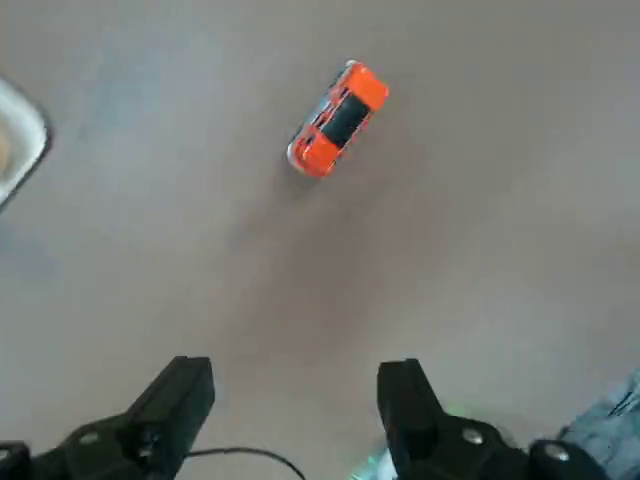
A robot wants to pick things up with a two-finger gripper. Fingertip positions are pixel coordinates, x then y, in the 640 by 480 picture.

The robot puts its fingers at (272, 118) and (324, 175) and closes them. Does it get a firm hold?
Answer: No

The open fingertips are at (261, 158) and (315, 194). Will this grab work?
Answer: No

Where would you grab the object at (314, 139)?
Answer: [[308, 105], [353, 142]]

